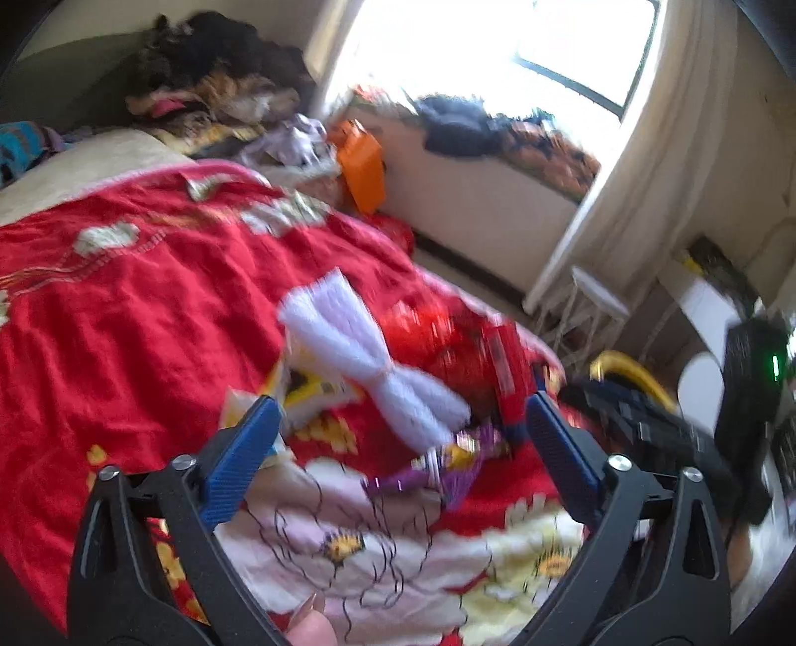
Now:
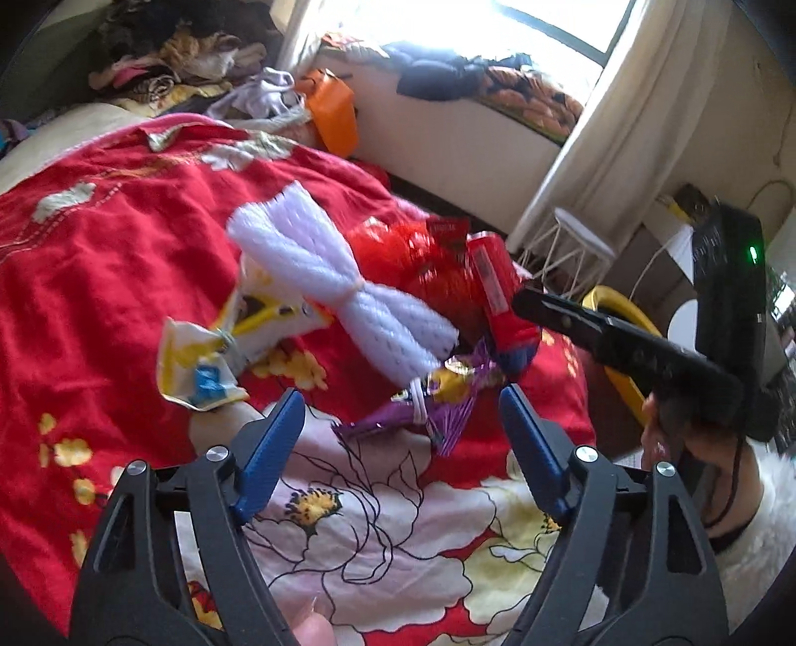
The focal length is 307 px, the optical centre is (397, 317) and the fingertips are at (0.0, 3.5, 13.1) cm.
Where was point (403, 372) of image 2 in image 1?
[422, 444]
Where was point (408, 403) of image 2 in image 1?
[424, 472]
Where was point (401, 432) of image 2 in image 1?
[417, 491]
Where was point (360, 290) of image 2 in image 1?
[389, 372]
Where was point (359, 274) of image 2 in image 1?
[389, 357]
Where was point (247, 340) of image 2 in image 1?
[294, 410]
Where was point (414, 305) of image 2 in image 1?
[434, 387]
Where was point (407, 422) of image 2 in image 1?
[423, 484]
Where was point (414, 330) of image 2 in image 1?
[433, 408]
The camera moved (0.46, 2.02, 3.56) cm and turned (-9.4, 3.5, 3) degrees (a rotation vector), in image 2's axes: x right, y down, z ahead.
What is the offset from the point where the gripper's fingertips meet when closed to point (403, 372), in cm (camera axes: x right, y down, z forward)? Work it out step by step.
Match in image 1: (422, 444)
Lens distortion: too large to triangulate
Estimated depth ≈ 16.7 cm
Right of the camera = (x - centre x) · depth / focal length = (403 - 397) · 16.7 / 307 = 0.3 cm
Down from the camera = (y - centre y) · depth / focal length = (372 - 317) · 16.7 / 307 = 3.0 cm
From the fingertips = (right, down, depth) - fingertips = (0.3, 3.0, 16.7) - (0.0, 3.5, 13.1) = (0.3, -0.5, 3.6) cm
Between the fingers? no
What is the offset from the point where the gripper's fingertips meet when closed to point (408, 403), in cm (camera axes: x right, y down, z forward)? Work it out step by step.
Match in image 1: (424, 472)
Lens distortion: small
With the camera's turn undone = (424, 472) rotated by (9.4, -3.5, -3) degrees = (410, 412)
Disparity in y = 412 - 403 = 9 px, too small to triangulate
Estimated depth ≈ 14.4 cm
Right of the camera ≈ 0.5 cm
Down from the camera ≈ 4.2 cm
From the fingertips = (right, down, depth) - fingertips = (0.5, 4.2, 14.4) - (0.0, 3.5, 13.1) = (0.5, 0.7, 1.3) cm
Between the fingers? maybe
